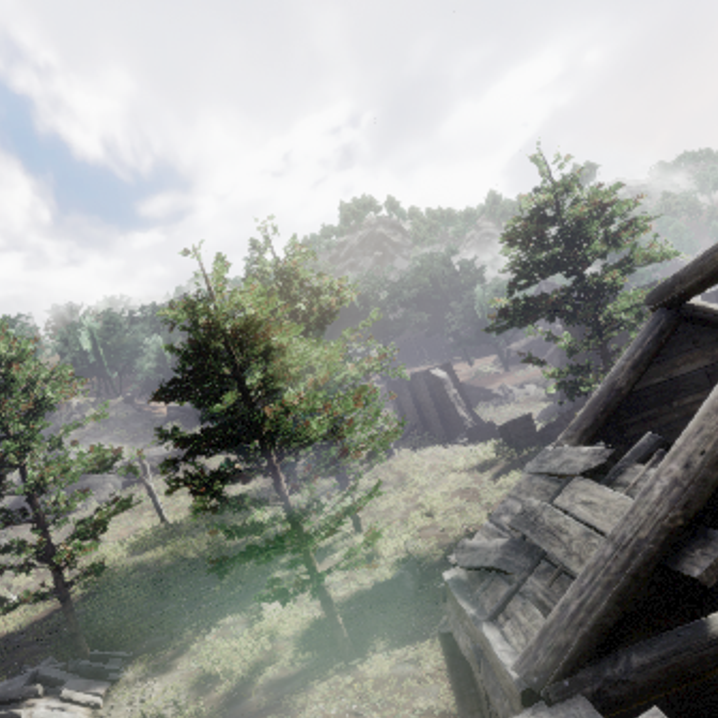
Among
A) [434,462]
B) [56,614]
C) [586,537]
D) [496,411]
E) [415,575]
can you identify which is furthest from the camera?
[496,411]

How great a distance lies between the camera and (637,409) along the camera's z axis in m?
10.4

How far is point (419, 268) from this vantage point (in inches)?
3044

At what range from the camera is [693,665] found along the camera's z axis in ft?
17.2

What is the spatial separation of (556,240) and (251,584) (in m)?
15.7

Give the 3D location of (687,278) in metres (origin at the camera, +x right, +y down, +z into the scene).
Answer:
(4.36, -1.00, 9.65)

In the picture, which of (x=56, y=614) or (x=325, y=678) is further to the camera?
(x=56, y=614)

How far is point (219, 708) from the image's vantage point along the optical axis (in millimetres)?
14238

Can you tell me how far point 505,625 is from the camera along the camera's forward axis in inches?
273

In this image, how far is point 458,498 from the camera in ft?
86.3

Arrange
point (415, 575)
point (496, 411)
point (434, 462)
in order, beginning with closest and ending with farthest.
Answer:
point (415, 575) → point (434, 462) → point (496, 411)

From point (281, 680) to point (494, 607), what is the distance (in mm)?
9516

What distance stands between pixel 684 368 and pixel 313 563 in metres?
8.84

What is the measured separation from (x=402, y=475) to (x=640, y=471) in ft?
85.6

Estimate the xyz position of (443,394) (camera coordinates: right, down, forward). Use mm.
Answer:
(4818, 2327, 40593)

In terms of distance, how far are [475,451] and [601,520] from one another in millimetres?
25042

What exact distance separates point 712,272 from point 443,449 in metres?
27.8

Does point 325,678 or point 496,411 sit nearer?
point 325,678

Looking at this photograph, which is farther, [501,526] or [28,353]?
[28,353]

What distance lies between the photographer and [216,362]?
14123mm

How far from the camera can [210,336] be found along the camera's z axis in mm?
15465

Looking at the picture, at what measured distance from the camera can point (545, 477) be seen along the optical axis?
9.21 metres

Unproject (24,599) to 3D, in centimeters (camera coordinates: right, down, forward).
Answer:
(-919, 665, 1761)
